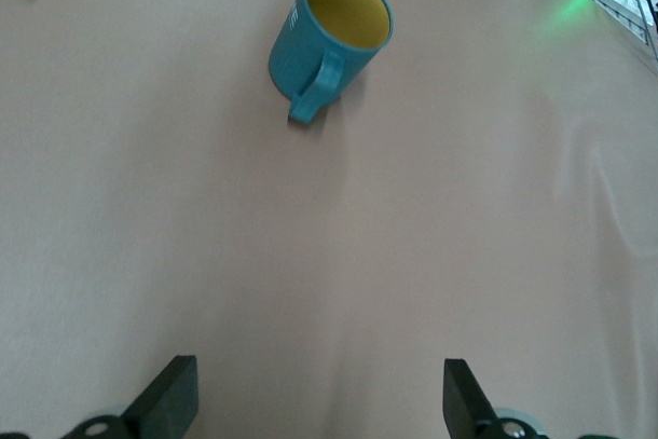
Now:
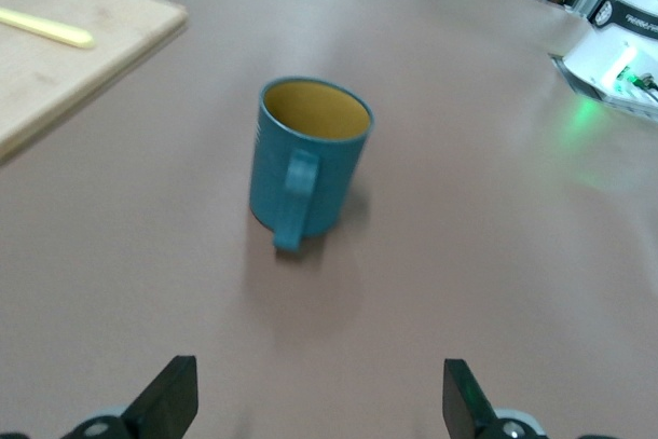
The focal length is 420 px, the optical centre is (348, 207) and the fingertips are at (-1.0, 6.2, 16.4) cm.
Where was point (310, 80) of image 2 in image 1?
out of view
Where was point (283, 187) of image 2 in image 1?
[313, 80]
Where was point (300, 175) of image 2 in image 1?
[329, 74]
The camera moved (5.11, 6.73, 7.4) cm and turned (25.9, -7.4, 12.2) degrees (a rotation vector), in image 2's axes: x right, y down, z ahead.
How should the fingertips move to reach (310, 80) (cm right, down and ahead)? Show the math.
In image 1: out of view, so can't triangulate
Depth ~ 31.3 cm
Right of the camera = (x - centre x) * depth / focal length = (310 - 348) * 31.3 / 420 = -2.8 cm
Down from the camera = (y - centre y) * depth / focal length = (80 - 207) * 31.3 / 420 = -9.5 cm
Offset = (right, down, depth) - fingertips = (-2.8, -9.5, 31.3) - (-1.0, 6.2, 16.4) = (-1.8, -15.7, 14.9) cm
Is that point where the fingertips would close? no
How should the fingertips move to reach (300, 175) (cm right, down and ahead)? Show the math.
In image 1: (329, 74)
Lens distortion: small
With the camera's turn undone = (329, 74) rotated by (-25.9, 7.4, -12.2) degrees = (377, 268)
Disparity in y = 268 - 175 = 93 px
Pixels from centre = 268 - 207 = 61 px
Depth = (focal length * move down - pixels from centre * move ahead) / disparity = (420 * 6.73 - 61 * 7.4) / 93 = (2826.6 - 451.4) / 93 = 2375.2 / 93 = 25.5 cm
Right of the camera = (x - centre x) * depth / focal length = (300 - 348) * 25.5 / 420 = -2.9 cm
Down from the camera = (y - centre y) * depth / focal length = (175 - 207) * 25.5 / 420 = -1.9 cm
Offset = (right, down, depth) - fingertips = (-2.9, -1.9, 25.5) - (-1.0, 6.2, 16.4) = (-1.9, -8.1, 9.1) cm
Is that point where the fingertips would close? no
